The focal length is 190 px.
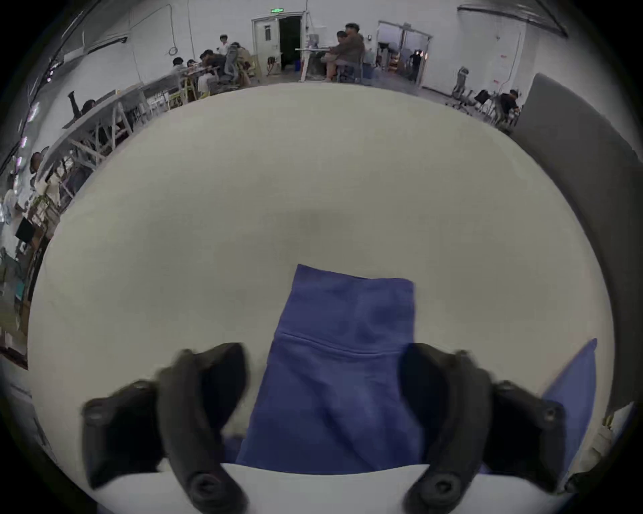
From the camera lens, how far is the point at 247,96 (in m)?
0.426

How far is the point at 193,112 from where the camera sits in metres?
0.408

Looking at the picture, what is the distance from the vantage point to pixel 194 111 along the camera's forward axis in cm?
41.0

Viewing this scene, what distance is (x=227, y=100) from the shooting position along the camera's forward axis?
1.394ft
